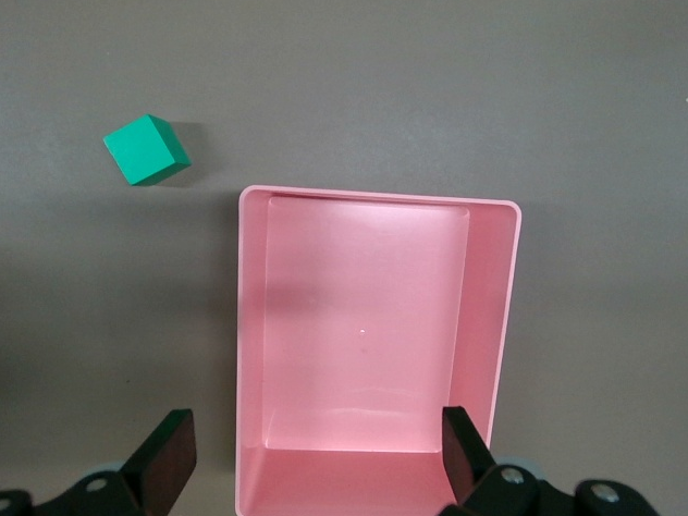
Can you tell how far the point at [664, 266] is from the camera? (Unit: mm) approx. 479 mm
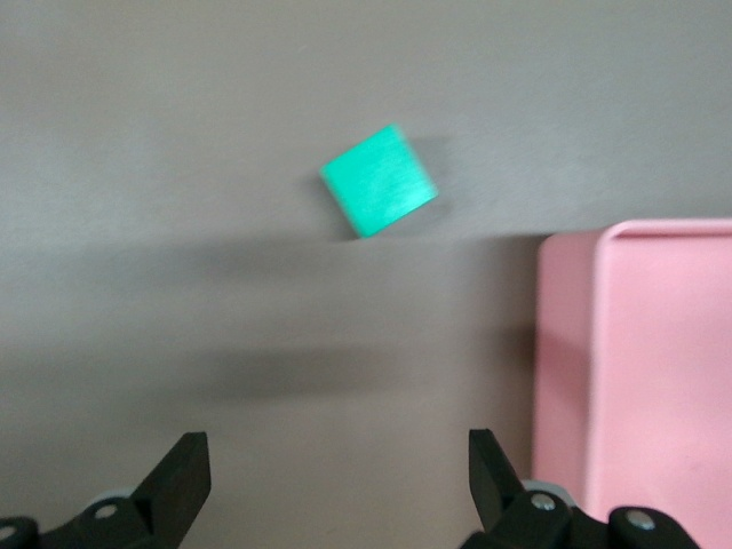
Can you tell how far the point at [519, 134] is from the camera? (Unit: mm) approx. 297 mm
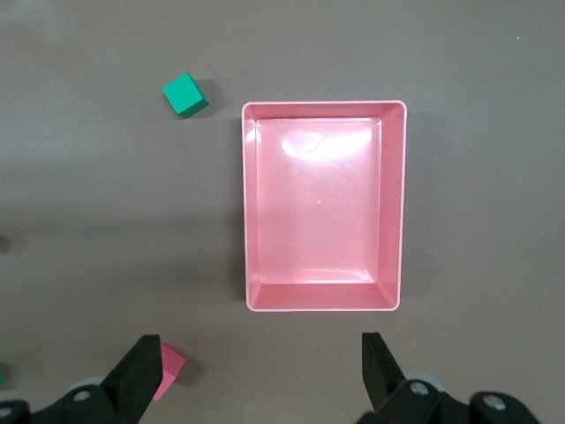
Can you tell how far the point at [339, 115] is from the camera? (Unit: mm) approx. 571 mm
